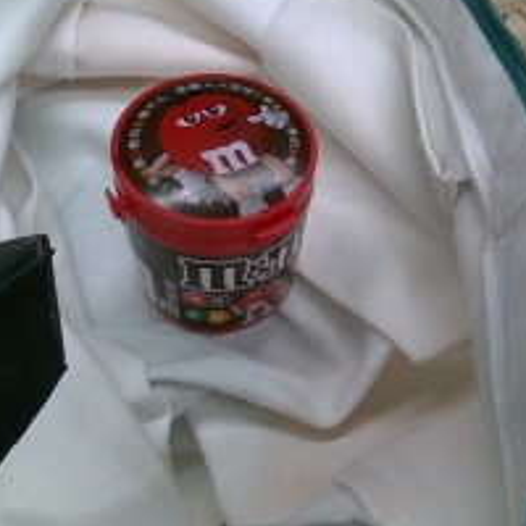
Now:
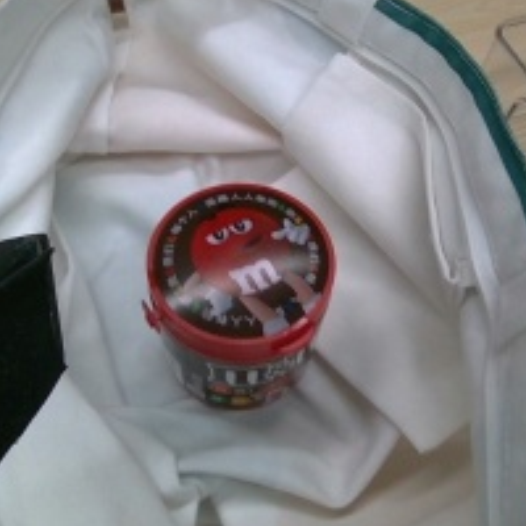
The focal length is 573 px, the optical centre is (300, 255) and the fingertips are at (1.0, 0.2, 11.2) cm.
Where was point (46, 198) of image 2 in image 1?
[6, 111]
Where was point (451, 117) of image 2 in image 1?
[436, 21]
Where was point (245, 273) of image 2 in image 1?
[219, 154]
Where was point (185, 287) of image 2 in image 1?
[153, 169]
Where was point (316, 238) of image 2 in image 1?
[296, 124]
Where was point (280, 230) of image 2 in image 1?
[256, 114]
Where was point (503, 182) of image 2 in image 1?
[495, 70]
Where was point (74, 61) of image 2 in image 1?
out of view
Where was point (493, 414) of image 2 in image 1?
[493, 295]
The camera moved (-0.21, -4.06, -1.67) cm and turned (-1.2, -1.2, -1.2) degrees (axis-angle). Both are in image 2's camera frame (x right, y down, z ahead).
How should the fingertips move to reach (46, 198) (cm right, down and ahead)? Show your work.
Match in image 1: (6, 111)
Lens distortion: small
Without the rotation = (6, 111) rotated by (1.2, 1.2, 1.2) degrees = (23, 94)
Shift in y = 94 - 198 = -104 px
Pixels from centre = 94 - 255 = -161 px
Depth = (focal length * move down - pixels from centre * move ahead) / shift = (573 * (-4.06) - (-161) * (-1.67)) / (-104) = (-2326.38 - 268.87) / (-104) = -2595.25 / (-104) = 25.0 cm
Right of the camera = (x - centre x) * depth / focal length = (46 - 300) * 25.0 / 573 = -11.1 cm
Down from the camera = (y - centre y) * depth / focal length = (198 - 255) * 25.0 / 573 = -2.5 cm
Offset = (right, down, depth) - fingertips = (-11.1, -2.5, 25.0) - (1.0, 0.2, 11.2) = (-12.1, -2.7, 13.8) cm
Is that point where the fingertips would close? no
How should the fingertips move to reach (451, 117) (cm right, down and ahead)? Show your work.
Match in image 1: (436, 21)
Lens distortion: small
Without the rotation = (436, 21) rotated by (1.2, 1.2, 1.2) degrees = (455, 9)
Shift in y = 9 - 117 = -108 px
Pixels from centre = 9 - 255 = -246 px
Depth = (focal length * move down - pixels from centre * move ahead) / shift = (573 * (-4.06) - (-246) * (-1.67)) / (-108) = (-2326.38 - 410.82) / (-108) = -2737.2 / (-108) = 25.3 cm
Right of the camera = (x - centre x) * depth / focal length = (451 - 300) * 25.3 / 573 = 6.7 cm
Down from the camera = (y - centre y) * depth / focal length = (117 - 255) * 25.3 / 573 = -6.1 cm
Offset = (right, down, depth) - fingertips = (6.7, -6.1, 25.3) - (1.0, 0.2, 11.2) = (5.7, -6.3, 14.1) cm
Is that point where the fingertips would close? no
